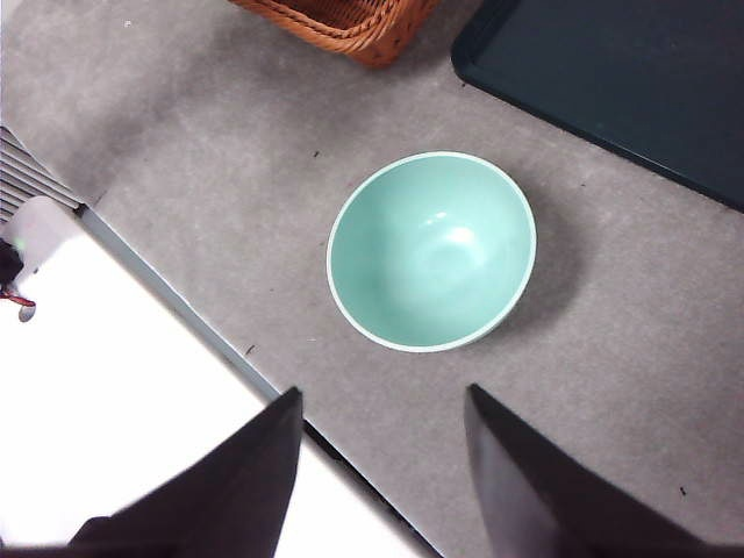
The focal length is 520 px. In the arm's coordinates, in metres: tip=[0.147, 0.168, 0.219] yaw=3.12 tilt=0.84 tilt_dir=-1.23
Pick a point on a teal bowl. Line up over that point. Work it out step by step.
Teal bowl: pixel (433, 244)
Spot straight below the gripper: (510, 461)
Offset right in the picture ≈ -0.036 m
Offset up in the picture ≈ 0.134 m
Picture right, in the arm's axes = (cos(yaw), sin(yaw)) = (cos(3.12), sin(3.12)) = (-1.000, 0.022)
Picture up, in the arm's axes = (-sin(yaw), cos(yaw)) = (-0.022, -1.000)
Move = offset right * picture right + offset up * picture up = -0.036 * (-1.000, 0.022) + 0.134 * (-0.022, -1.000) = (0.033, -0.135) m
Target = tip + move = (0.147, 0.168) + (0.033, -0.135) = (0.180, 0.033) m
Length of the move = sqrt(0.033^2 + (-0.135)^2) = 0.139 m
Lined up to begin with (within 0.02 m)? 0.139 >= 0.02, so no
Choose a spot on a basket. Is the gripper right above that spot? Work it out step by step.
Basket: pixel (367, 29)
Spot straight below the gripper: (510, 461)
Offset right in the picture ≈ -0.060 m
Offset up in the picture ≈ 0.270 m
Picture right, in the arm's axes = (cos(yaw), sin(yaw)) = (cos(3.12), sin(3.12)) = (-1.000, 0.022)
Picture up, in the arm's axes = (-sin(yaw), cos(yaw)) = (-0.022, -1.000)
Move = offset right * picture right + offset up * picture up = -0.060 * (-1.000, 0.022) + 0.270 * (-0.022, -1.000) = (0.054, -0.271) m
Target = tip + move = (0.147, 0.168) + (0.054, -0.271) = (0.201, -0.103) m
Length of the move = sqrt(0.054^2 + (-0.271)^2) = 0.276 m
Lined up (within 0.02 m)? 0.276 >= 0.02, so no
